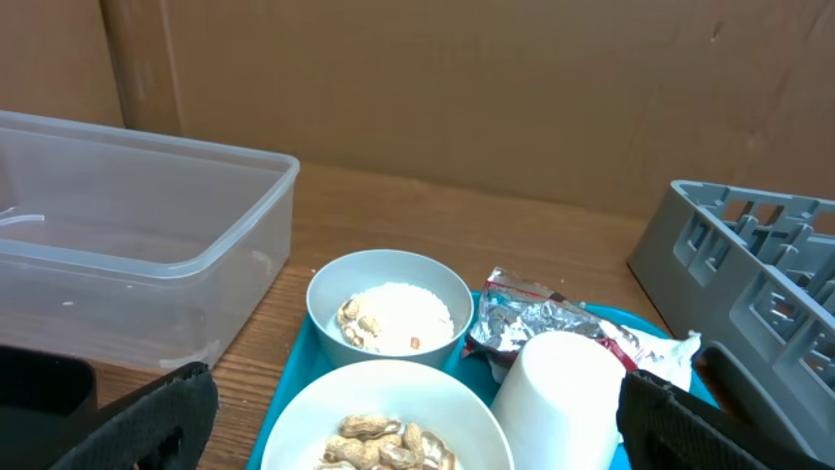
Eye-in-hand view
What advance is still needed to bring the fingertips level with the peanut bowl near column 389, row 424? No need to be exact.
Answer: 10 centimetres
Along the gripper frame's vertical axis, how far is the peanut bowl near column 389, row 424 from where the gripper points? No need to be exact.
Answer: 14 centimetres down
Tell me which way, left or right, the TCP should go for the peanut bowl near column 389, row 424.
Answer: Left
